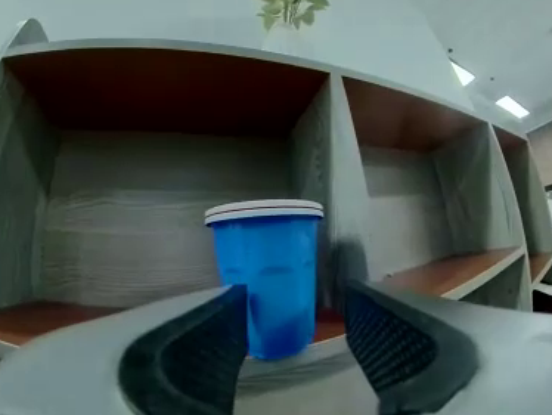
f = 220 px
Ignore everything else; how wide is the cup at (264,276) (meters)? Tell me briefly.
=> My estimate is 0.057 metres.
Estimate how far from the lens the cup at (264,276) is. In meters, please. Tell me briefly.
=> About 0.109 metres.
